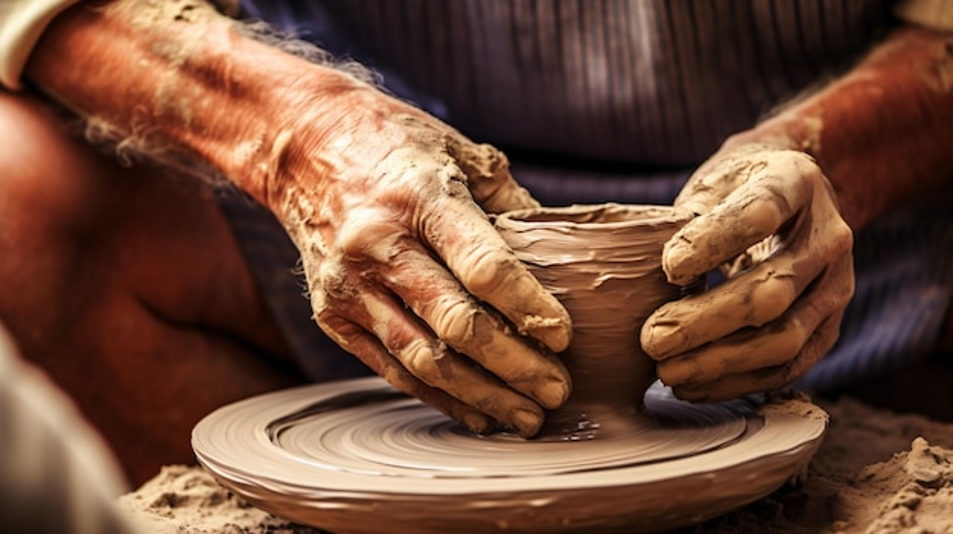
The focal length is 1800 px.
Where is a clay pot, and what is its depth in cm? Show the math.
Location: (599, 305)
Opposite edges: (592, 207), (611, 435)
Apparent size = √((611 − 592)² + (435 − 207)²) = 229 px
True size ≈ 10.5 cm
Depth = focal length × true size / apparent size = 1800 × 10.5 / 229 = 82.5 cm
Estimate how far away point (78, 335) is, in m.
1.070
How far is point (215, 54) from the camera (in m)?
0.993
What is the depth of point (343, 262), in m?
0.836
